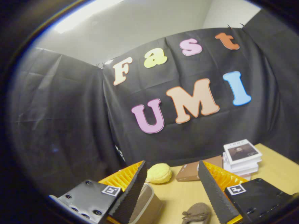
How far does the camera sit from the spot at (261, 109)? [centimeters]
52.3 centimeters
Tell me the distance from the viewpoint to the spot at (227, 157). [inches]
18.2 inches
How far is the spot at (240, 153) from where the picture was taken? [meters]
0.380 meters
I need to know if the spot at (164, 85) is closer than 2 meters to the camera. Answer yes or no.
Yes
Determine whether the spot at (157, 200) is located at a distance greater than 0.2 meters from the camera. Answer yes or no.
Yes
